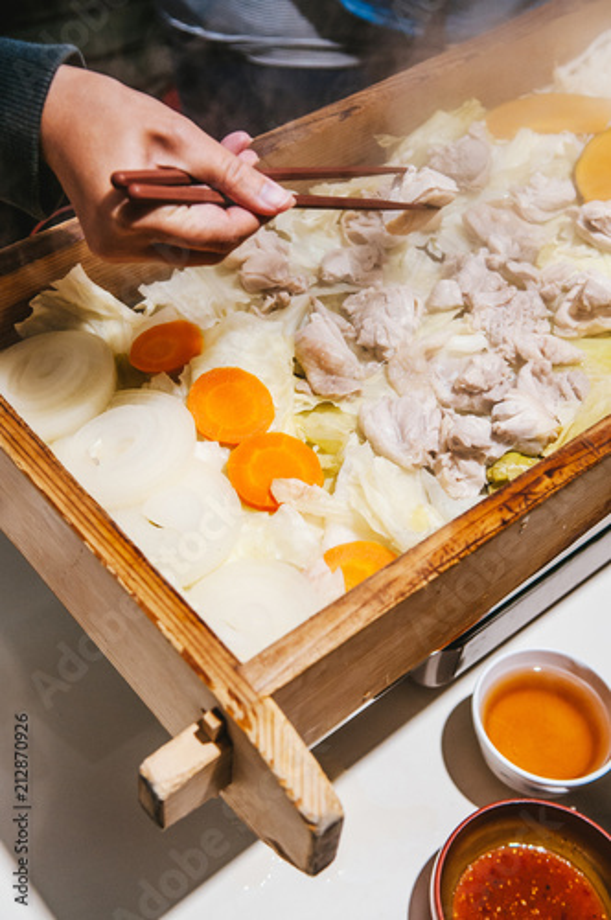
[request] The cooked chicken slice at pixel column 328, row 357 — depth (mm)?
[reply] 756 millimeters
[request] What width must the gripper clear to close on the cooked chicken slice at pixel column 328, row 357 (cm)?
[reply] 3.3 centimeters
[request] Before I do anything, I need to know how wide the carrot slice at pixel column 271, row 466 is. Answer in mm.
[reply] 46 millimeters
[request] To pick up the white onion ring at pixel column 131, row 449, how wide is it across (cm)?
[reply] 7.7 centimeters
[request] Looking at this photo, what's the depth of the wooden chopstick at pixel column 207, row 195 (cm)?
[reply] 65.5 centimeters
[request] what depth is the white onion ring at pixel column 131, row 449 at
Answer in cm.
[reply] 68.1 centimeters
